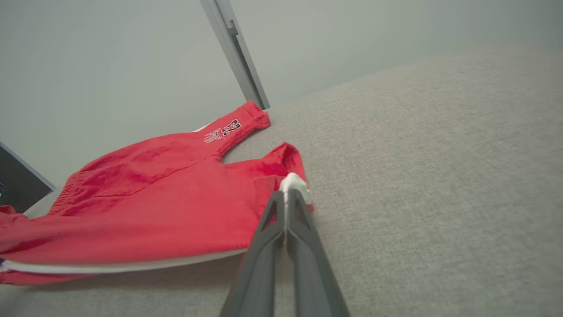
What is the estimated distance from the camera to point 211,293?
0.471 feet

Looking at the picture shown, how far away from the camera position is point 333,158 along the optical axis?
8.01 inches

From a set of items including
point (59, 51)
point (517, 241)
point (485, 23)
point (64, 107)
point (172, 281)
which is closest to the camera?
point (517, 241)

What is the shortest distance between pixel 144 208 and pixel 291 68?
0.59 metres

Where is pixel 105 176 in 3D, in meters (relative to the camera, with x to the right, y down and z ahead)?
(-0.224, 0.000, 0.272)

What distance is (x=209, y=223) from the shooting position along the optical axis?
166 mm

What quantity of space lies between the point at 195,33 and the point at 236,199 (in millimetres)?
619

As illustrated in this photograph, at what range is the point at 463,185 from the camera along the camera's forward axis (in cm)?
14.2

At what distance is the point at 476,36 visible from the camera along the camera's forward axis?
0.58 meters

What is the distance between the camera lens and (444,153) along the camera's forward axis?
0.17m

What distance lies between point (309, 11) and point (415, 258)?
25.55 inches

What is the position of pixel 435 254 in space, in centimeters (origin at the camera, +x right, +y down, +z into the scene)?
(8.5, 4.3, 11.7)

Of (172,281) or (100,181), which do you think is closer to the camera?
(172,281)

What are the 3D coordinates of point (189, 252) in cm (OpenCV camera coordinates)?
(-6.1, 5.0, 14.3)

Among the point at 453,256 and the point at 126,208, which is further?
the point at 126,208

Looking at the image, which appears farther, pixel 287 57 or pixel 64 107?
pixel 64 107

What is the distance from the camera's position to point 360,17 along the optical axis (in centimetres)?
56.4

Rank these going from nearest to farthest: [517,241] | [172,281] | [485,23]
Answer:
[517,241]
[172,281]
[485,23]

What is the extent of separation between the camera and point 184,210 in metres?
0.19

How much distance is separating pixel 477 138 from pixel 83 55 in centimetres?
93.2

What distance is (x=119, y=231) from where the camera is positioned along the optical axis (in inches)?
6.88

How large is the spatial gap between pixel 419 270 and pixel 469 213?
0.05 meters

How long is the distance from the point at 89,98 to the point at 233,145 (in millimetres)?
738
